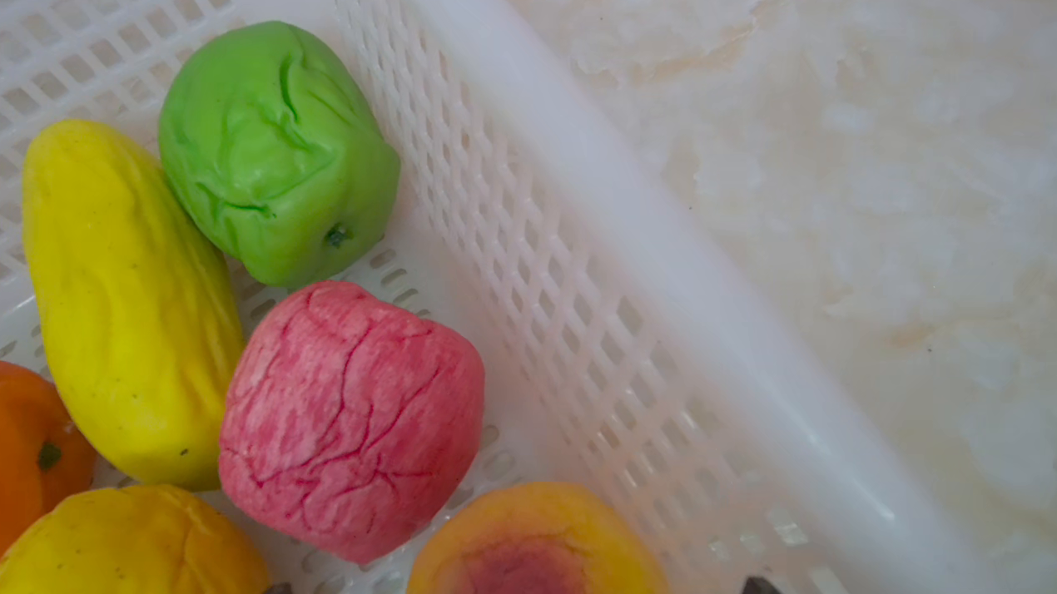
Is a gripper opening of 46 mm wide enough to fit around the green fruit at (275, 148)? (yes/no)
No.

Image-space vertical direction needed to move the green fruit at (275, 148) onto the long yellow fruit at (124, 299): up or down?
Down.

Which way in the image, up or down, should the robot move the pink fruit at (352, 419) to put it at the green fruit at (275, 148)?
Up.

Is the pink fruit at (352, 419) too wide to fit between gripper fingers opened all the way to 130 mm? (yes/no)
No.

